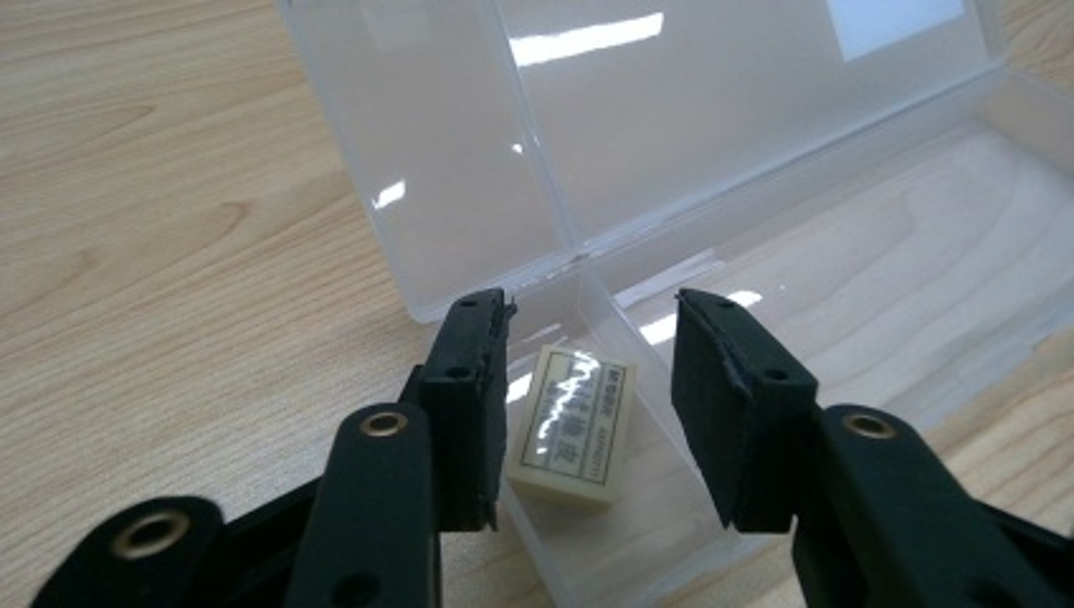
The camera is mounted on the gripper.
How long would a straight line from the plastic case located at 791,155 to the small labelled eraser located at 566,462 be? Tell me briefly. Answer: Roughly 11.0 centimeters.
Before I go further, how long is the small labelled eraser located at 566,462? Answer in a sentence. Answer: It comes to about 3.3 centimeters.
width of the small labelled eraser located at 566,462? Tell me briefly. Answer: roughly 2.3 centimeters
Of the plastic case located at 791,155 and the small labelled eraser located at 566,462, which is a longer way from the camera? Answer in a sentence. Answer: I'd go with the plastic case.
